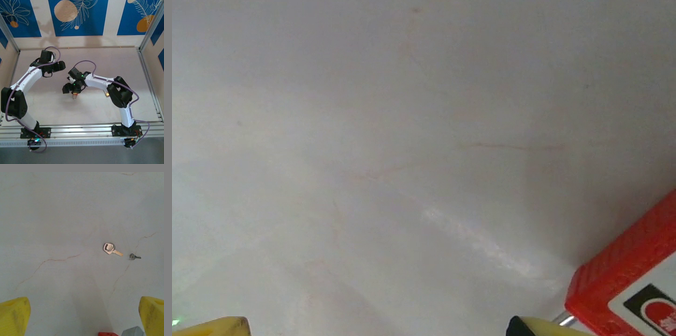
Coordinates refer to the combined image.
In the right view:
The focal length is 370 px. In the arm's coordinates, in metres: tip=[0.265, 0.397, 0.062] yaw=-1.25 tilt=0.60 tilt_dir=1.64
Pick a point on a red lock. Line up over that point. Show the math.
Red lock: pixel (629, 286)
Spot straight below the gripper: (453, 263)
Error right in the image: about 0.050 m
Error up in the image: about 0.017 m (as if seen from straight overhead; perspective puts the point's pixel below the landing spot)
Image right, in the arm's axes = (cos(yaw), sin(yaw)) = (cos(-1.25), sin(-1.25)) = (0.315, -0.949)
Image up, in the arm's axes = (-sin(yaw), cos(yaw)) = (0.949, 0.315)
Move = error right * image right + error up * image up = 0.050 * (0.315, -0.949) + 0.017 * (0.949, 0.315) = (0.032, -0.042) m
New position = tip + move = (0.265, 0.397) + (0.032, -0.042) = (0.297, 0.355) m
Length of the move = sqrt(0.032^2 + (-0.042)^2) = 0.053 m
Lined up before moving (within 0.02 m)? 0.053 >= 0.02, so no
